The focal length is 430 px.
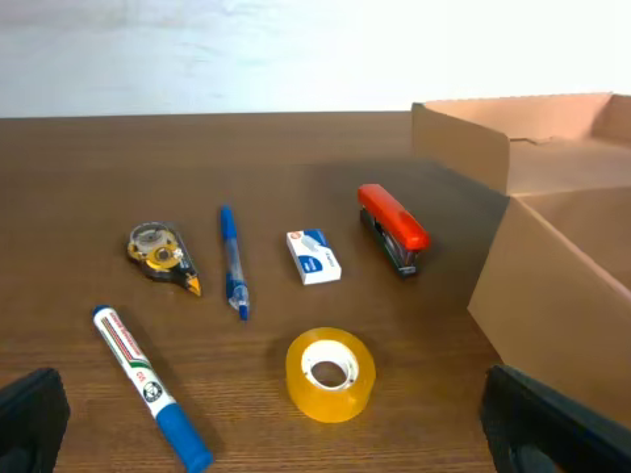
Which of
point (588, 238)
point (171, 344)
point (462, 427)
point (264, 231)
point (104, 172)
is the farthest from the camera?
point (104, 172)

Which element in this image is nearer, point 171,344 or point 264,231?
point 171,344

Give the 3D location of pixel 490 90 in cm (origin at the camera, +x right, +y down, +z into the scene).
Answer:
(24.8, -20.9, 62.7)

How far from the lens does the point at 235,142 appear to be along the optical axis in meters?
0.527

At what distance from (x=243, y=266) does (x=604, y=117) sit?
353 mm

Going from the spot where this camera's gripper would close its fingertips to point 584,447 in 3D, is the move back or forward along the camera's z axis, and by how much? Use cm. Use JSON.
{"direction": "back", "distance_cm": 2.6}

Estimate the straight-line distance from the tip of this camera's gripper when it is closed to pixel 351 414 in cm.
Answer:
17.8

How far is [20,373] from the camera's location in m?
0.261

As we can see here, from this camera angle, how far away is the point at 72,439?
23.2 centimetres

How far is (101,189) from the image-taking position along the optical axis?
1.410 feet

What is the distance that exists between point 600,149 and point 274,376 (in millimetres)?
327

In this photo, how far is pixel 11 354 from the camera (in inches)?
10.69

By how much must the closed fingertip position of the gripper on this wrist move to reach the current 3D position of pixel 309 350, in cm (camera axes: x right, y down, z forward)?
(0.5, 3.8, 17.6)

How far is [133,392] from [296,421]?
10.4cm

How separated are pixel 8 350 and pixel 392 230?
0.296 metres

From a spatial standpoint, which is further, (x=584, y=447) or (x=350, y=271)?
(x=350, y=271)

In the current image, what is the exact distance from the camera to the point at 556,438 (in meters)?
0.075

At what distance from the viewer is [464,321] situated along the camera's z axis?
1.063ft

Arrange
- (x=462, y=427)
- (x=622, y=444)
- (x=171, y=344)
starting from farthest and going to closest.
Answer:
(x=171, y=344)
(x=462, y=427)
(x=622, y=444)

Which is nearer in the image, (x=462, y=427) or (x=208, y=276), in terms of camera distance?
(x=462, y=427)

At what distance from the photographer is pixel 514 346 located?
0.283m

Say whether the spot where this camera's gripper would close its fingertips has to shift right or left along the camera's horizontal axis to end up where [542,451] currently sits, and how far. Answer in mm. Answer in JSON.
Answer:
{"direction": "right", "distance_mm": 49}

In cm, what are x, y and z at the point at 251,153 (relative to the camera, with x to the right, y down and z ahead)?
(-7.7, -10.0, 50.7)

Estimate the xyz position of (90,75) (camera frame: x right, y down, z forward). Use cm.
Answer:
(-29.8, -21.3, 53.8)

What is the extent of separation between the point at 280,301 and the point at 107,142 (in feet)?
1.117

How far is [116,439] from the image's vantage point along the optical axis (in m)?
0.234

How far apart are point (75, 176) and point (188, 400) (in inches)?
12.35
